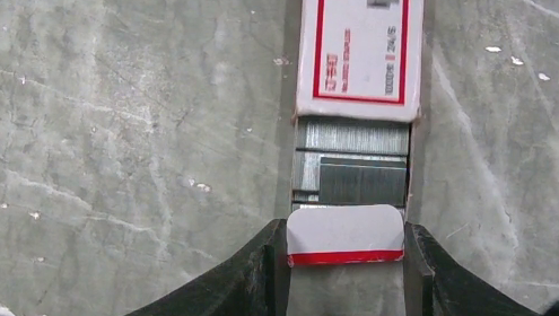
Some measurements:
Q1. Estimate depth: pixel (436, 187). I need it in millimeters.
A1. From the viewpoint of this photo, pixel (436, 187) is 153 mm away.

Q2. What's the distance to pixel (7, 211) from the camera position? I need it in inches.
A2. The z-distance from the camera to pixel (7, 211) is 6 in.

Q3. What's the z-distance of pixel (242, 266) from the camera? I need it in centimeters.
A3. The camera sees pixel (242, 266) at a depth of 11 cm.

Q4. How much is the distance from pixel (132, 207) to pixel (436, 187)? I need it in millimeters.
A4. A straight line from pixel (132, 207) to pixel (436, 187) would be 96 mm long.

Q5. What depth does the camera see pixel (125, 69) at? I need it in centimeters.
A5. The camera is separated from pixel (125, 69) by 17 cm.

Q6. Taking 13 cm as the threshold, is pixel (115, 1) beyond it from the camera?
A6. Yep.

